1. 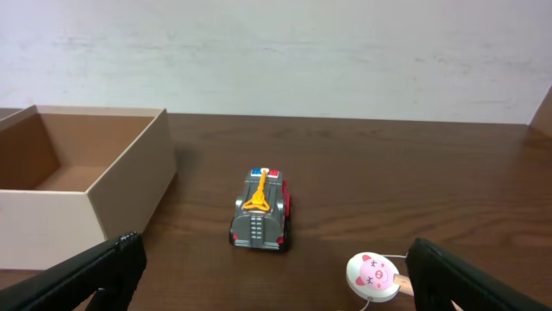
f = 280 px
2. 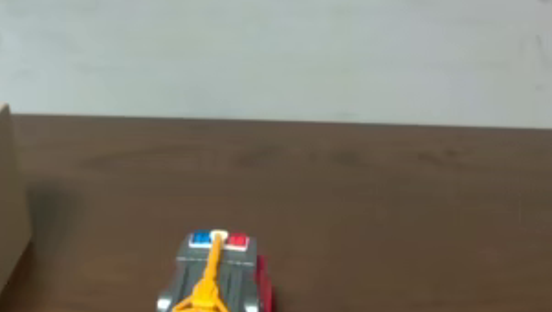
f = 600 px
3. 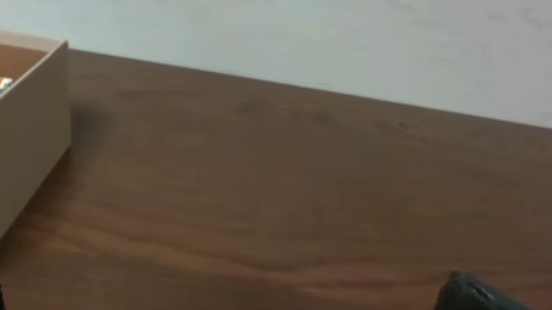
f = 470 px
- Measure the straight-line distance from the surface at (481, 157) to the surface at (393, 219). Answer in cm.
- Approximately 18.8 cm.
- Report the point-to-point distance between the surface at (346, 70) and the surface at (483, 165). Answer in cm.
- Approximately 19.6 cm.
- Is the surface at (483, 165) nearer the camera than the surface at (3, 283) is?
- No.
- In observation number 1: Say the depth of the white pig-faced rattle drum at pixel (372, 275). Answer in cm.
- Approximately 26.2 cm.
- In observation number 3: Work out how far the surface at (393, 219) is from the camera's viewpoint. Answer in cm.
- Approximately 41.8 cm.
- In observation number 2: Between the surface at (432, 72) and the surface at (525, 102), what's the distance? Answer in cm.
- Approximately 10.5 cm.
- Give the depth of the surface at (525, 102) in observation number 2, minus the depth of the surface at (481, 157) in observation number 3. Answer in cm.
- 8.5 cm.
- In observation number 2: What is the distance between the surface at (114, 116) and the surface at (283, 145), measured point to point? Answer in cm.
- Approximately 18.6 cm.
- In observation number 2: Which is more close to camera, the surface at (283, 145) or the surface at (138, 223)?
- The surface at (138, 223).
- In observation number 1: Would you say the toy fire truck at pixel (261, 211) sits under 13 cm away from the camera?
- No.
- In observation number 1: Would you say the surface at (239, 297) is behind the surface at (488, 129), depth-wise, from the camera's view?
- No.
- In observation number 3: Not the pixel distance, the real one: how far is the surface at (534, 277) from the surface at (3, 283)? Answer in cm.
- Approximately 38.7 cm.
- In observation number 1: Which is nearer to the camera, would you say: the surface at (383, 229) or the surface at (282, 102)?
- The surface at (383, 229).
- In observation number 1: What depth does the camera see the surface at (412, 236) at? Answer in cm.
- Approximately 32.4 cm.
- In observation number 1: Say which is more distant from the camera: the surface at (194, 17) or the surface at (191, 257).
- The surface at (194, 17).
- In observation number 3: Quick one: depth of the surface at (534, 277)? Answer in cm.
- Approximately 39.1 cm.
